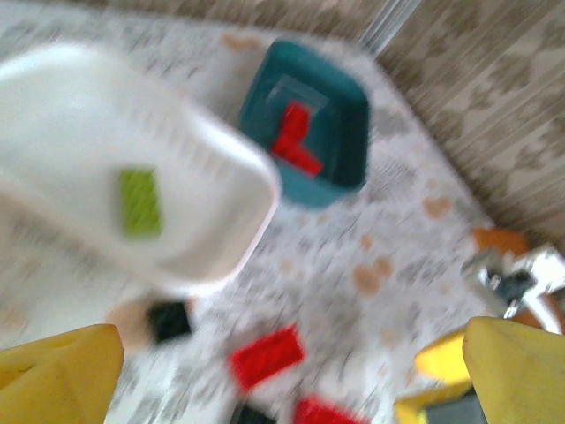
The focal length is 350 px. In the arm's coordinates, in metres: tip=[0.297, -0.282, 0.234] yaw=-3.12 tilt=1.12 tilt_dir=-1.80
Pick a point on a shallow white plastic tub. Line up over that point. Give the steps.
Shallow white plastic tub: pixel (83, 117)
Where the gripper would land: (157, 410)
Gap right in the image ~ -0.126 m
Gap up in the image ~ 0.251 m
Image right, in the arm's axes = (cos(yaw), sin(yaw)) = (cos(-3.12), sin(-3.12)) = (-1.000, -0.022)
Image up, in the arm's axes = (-sin(yaw), cos(yaw)) = (0.022, -1.000)
Move = gap right * image right + gap up * image up = -0.126 * (-1.000, -0.022) + 0.251 * (0.022, -1.000) = (0.132, -0.248) m
Goal = tip + move = (0.297, -0.282) + (0.132, -0.248) = (0.429, -0.530) m
Length of the move = sqrt(0.132**2 + (-0.248)**2) = 0.281 m
Lined up already (within 0.02 m)? 0.281 >= 0.02, so no
